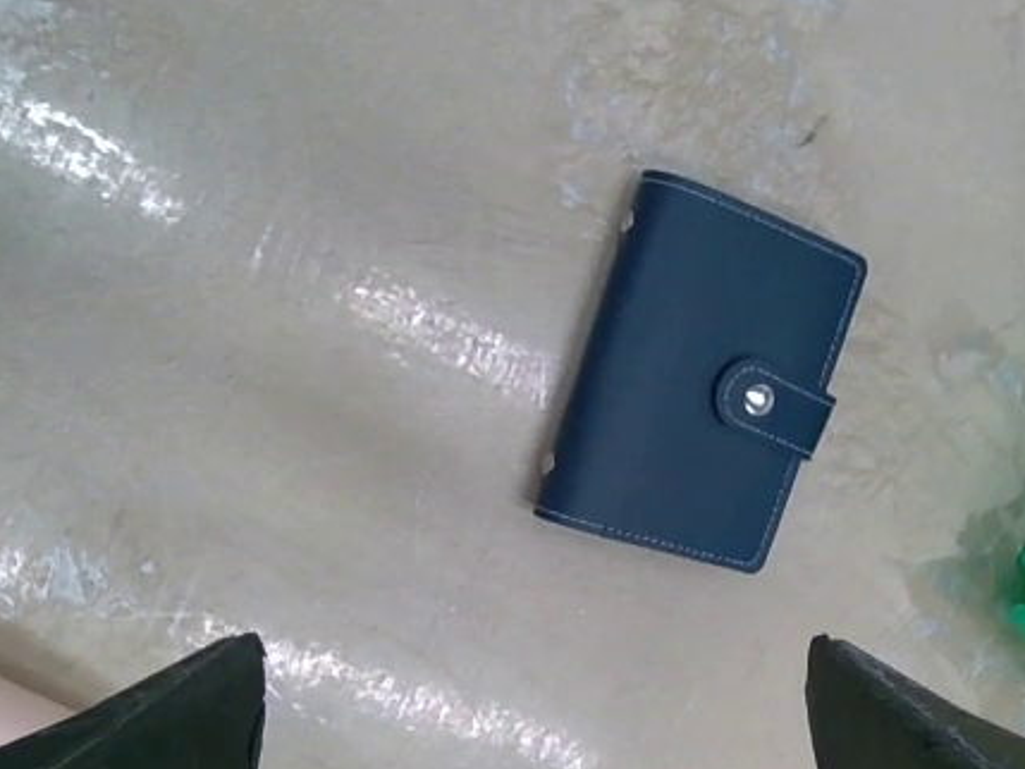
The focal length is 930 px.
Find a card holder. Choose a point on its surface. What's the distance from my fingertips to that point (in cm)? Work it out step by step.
Where the fingertips would meet: at (532, 651), depth ≈ 14.8 cm
Card holder: at (698, 411), depth ≈ 27.2 cm
Forward = object depth - fingertip depth = 27.2 - 14.8 = 12.4 cm
Right of the fingertips ≈ 4.2 cm
Down from the fingertips ≈ -4.9 cm
Distance = sqrt(forward^2 + right^2 + down^2) = sqrt(12.4^2 + 4.2^2 + (-4.9)^2) = 14.0 cm
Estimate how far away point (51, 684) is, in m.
0.25
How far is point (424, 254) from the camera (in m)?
0.26
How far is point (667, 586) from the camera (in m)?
0.30
